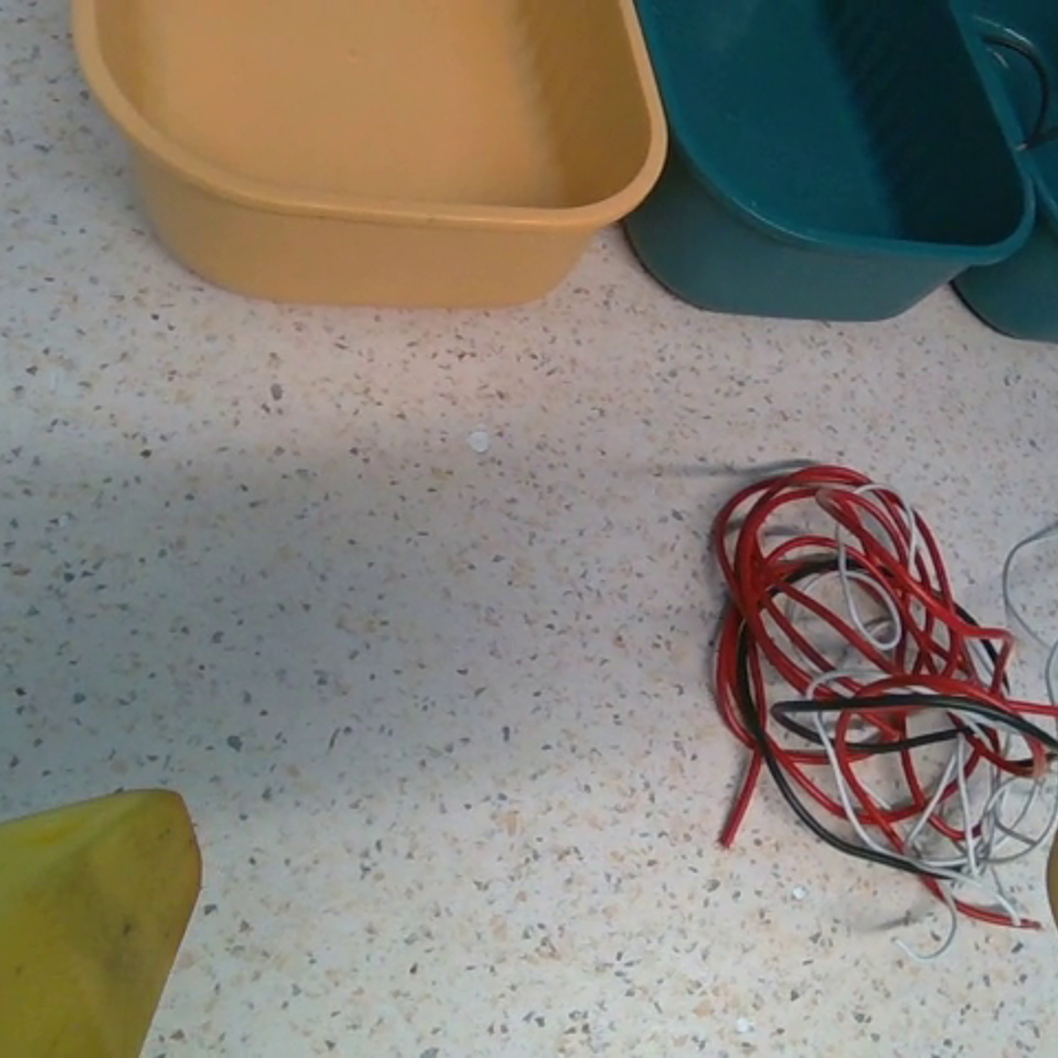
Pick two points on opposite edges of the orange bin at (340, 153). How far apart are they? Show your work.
Actual span ≈ 14.6 cm
Edges: (135, 153), (662, 153)
Span in pixels = 662 - 135 = 527 px
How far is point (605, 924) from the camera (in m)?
0.240
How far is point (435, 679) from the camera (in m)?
0.248
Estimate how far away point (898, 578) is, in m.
0.298
